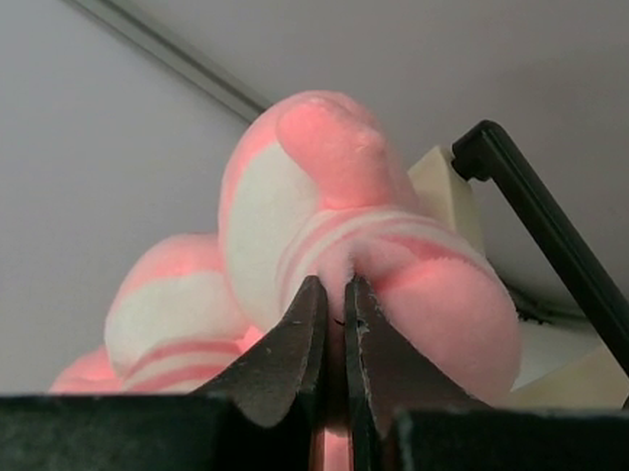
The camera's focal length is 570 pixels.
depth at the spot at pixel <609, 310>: 23 cm
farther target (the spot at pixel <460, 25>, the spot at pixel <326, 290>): the spot at pixel <460, 25>
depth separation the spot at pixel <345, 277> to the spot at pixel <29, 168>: 44 cm
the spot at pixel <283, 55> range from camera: 54 cm
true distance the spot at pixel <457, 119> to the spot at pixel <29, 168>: 42 cm
